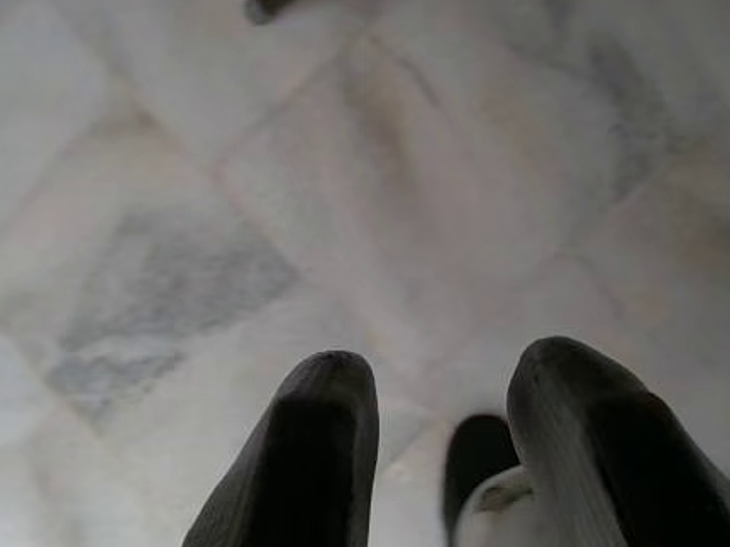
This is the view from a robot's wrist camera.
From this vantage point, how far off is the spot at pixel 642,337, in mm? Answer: 622 millimeters
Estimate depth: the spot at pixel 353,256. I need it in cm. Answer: 66.3 centimeters
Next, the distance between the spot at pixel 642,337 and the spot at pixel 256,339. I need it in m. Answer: 0.361 meters
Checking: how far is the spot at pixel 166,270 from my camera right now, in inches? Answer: 26.9 inches
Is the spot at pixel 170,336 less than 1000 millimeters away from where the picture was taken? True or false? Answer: True
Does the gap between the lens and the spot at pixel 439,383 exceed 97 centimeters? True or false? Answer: False
